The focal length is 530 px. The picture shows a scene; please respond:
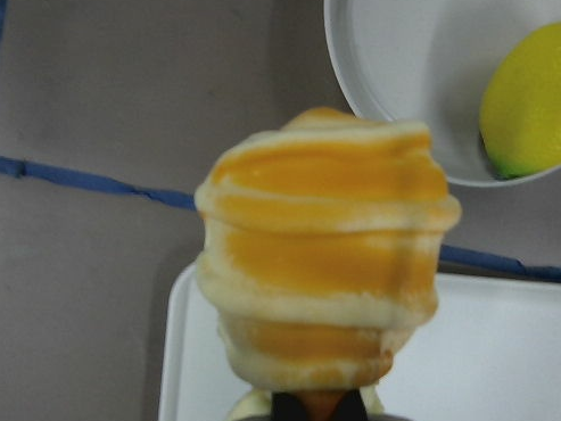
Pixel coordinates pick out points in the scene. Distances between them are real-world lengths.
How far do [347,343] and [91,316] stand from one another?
24.6 centimetres

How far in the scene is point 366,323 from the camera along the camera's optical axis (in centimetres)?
11.9

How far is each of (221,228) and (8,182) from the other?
0.23 metres

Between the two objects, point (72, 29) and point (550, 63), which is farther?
point (72, 29)

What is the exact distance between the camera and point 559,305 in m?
0.36

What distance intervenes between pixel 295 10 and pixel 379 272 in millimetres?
225

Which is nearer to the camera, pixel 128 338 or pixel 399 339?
pixel 399 339

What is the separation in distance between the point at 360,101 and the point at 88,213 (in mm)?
172

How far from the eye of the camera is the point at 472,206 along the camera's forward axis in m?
0.34

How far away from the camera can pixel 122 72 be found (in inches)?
11.79

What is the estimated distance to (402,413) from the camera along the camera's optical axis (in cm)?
36.0

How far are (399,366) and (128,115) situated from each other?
235 mm

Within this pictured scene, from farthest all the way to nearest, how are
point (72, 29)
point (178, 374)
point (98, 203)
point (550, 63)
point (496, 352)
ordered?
1. point (496, 352)
2. point (178, 374)
3. point (98, 203)
4. point (72, 29)
5. point (550, 63)

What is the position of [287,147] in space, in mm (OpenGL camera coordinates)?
(2, 15, -124)

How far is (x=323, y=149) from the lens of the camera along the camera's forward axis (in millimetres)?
123

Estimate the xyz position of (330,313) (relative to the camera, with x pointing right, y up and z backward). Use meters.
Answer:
(0.011, -0.023, -0.118)

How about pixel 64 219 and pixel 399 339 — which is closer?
pixel 399 339

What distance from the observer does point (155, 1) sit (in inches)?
11.58

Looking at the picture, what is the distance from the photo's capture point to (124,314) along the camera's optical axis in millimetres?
327

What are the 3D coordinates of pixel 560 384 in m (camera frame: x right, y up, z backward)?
(0.193, -0.120, -0.369)

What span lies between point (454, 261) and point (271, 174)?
10.00 inches

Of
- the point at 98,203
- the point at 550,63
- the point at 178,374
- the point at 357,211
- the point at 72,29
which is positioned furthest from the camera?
the point at 178,374

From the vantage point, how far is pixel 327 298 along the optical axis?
11.8 cm
